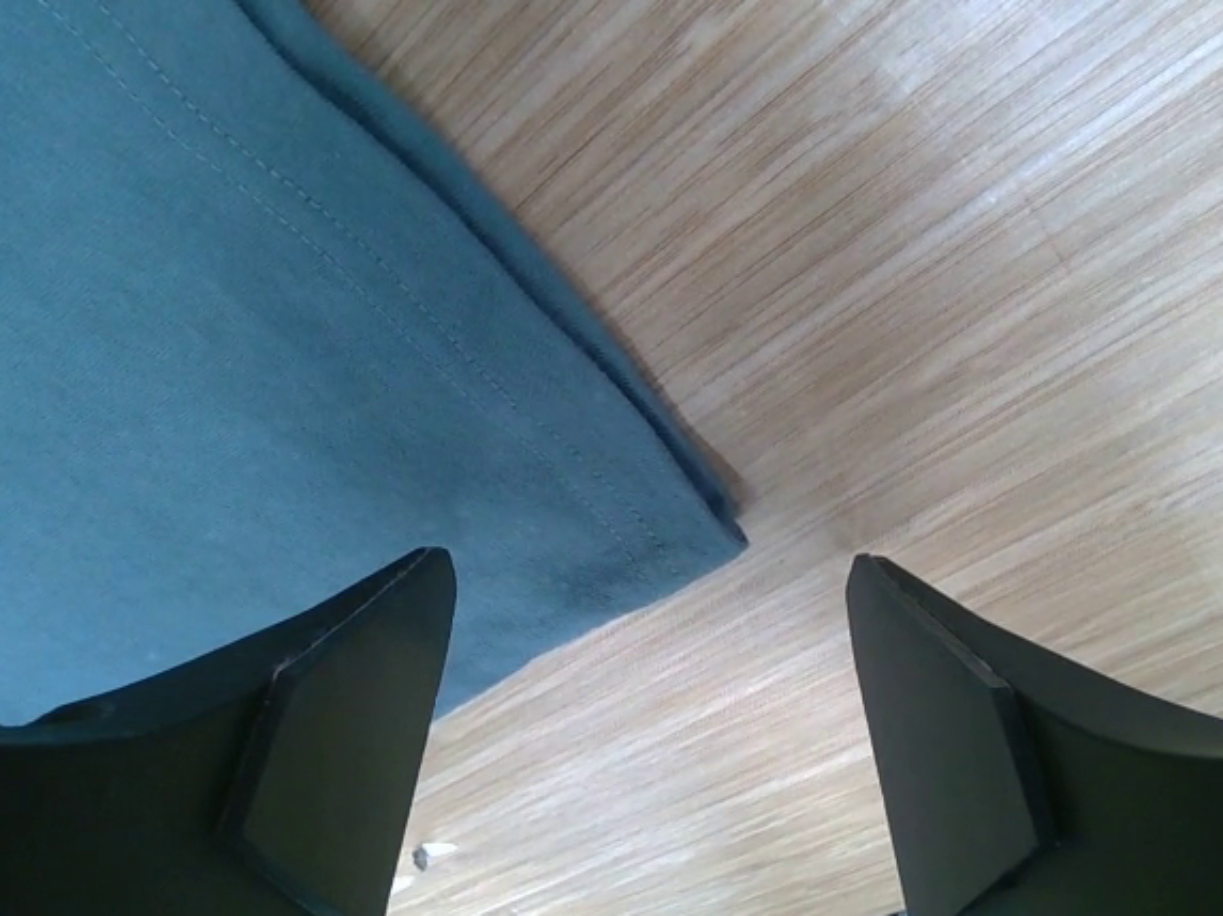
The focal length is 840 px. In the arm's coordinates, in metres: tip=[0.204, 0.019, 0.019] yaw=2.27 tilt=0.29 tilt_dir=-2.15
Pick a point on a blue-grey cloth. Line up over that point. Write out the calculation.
Blue-grey cloth: pixel (280, 361)
Spot straight below the gripper: (649, 547)
Offset right in the image: about -0.062 m
Offset up in the image: about 0.035 m
Image right, in the arm's axes = (cos(yaw), sin(yaw)) = (cos(2.27), sin(2.27)) = (-0.644, 0.765)
Image up, in the arm's axes = (-sin(yaw), cos(yaw)) = (-0.765, -0.644)
Move = offset right * image right + offset up * image up = -0.062 * (-0.644, 0.765) + 0.035 * (-0.765, -0.644) = (0.013, -0.070) m
Target = tip + move = (0.204, 0.019) + (0.013, -0.070) = (0.217, -0.051) m
Length of the move = sqrt(0.013^2 + (-0.070)^2) = 0.071 m
Lined up before moving (within 0.02 m)? 0.071 >= 0.02, so no
